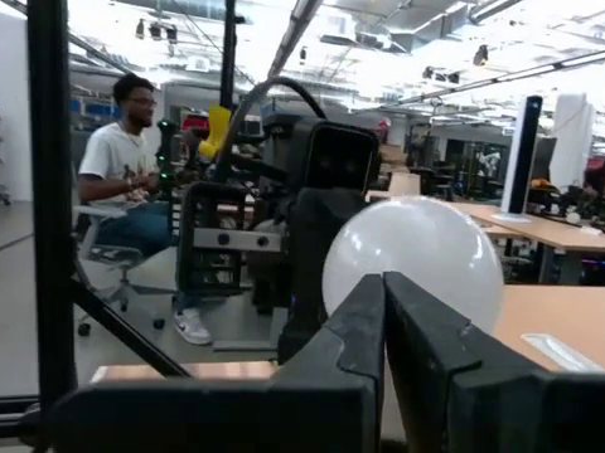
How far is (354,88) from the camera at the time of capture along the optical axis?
500.6 cm

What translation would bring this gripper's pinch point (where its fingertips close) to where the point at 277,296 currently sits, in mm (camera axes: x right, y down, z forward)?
(-34, 22, 124)

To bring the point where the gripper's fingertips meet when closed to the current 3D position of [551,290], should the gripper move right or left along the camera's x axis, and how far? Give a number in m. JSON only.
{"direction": "right", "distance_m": 0.745}

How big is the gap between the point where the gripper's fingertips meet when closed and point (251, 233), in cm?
11.7

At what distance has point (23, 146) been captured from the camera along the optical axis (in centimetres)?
469.2

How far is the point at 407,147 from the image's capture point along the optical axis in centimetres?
498.7

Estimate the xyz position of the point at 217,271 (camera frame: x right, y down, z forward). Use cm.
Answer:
(-4.3, 2.3, 21.4)

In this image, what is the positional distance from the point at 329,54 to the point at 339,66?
178 millimetres

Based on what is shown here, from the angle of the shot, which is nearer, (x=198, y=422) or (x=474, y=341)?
(x=198, y=422)

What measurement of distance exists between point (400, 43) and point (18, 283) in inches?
176.77

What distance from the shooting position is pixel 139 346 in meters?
0.603

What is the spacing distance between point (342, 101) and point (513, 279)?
2.925 meters

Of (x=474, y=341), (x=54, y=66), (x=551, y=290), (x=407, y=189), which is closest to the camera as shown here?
(x=474, y=341)

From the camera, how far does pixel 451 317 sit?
73 mm

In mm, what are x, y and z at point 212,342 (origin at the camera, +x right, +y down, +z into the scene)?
(-475, 624, 2232)

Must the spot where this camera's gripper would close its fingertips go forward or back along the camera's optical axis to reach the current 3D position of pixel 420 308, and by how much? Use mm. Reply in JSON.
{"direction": "back", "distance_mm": 30}

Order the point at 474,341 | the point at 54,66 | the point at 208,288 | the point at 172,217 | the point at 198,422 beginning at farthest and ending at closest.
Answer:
1. the point at 172,217
2. the point at 54,66
3. the point at 208,288
4. the point at 474,341
5. the point at 198,422

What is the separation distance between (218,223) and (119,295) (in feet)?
8.426

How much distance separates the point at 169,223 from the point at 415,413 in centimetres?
212.7

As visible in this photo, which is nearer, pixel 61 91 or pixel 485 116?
pixel 61 91

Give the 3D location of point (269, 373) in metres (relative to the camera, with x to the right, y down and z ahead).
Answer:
(-0.061, 0.276, 0.776)

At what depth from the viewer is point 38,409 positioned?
2.020ft

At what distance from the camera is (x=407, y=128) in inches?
200.72

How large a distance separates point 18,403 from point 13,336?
1912 millimetres

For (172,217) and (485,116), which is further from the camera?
(485,116)

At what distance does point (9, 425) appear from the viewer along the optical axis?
0.594 meters

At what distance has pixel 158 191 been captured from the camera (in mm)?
2084
